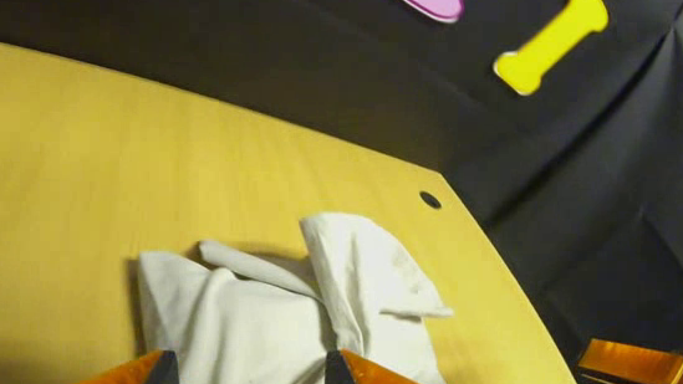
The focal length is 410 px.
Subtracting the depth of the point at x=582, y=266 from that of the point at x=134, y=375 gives -81.2 cm.
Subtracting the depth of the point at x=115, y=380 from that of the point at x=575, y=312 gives 80.7 cm.
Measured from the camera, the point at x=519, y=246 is 88.9 cm away.
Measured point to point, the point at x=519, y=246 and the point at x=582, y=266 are 23.9 cm apart.
